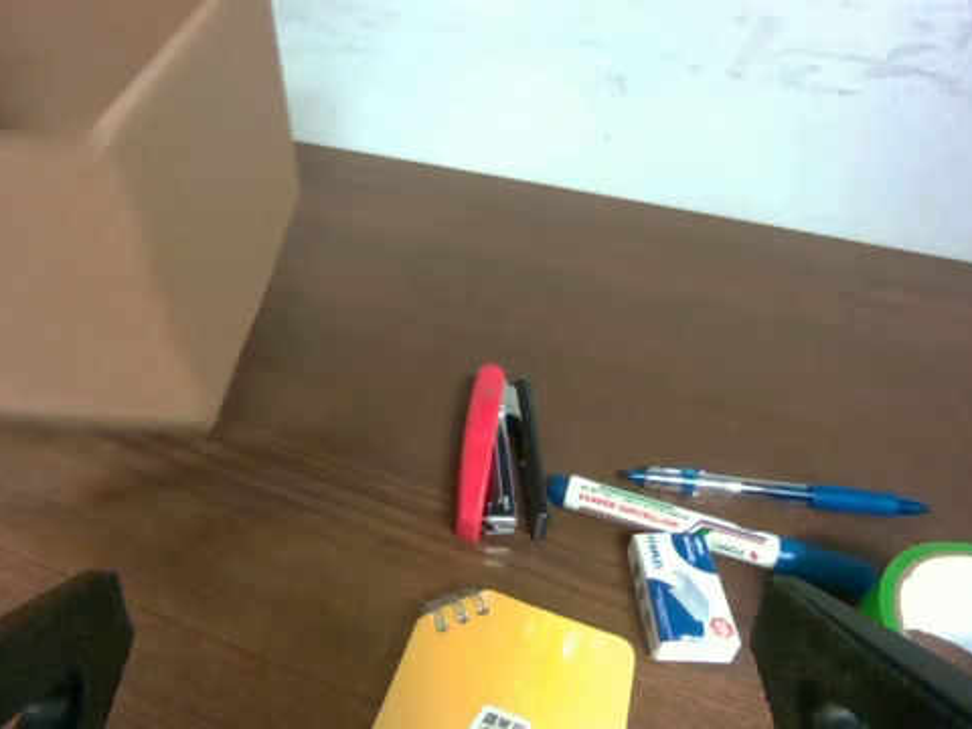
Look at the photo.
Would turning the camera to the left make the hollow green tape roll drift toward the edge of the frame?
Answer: Yes
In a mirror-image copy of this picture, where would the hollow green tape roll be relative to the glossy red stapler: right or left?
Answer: Left
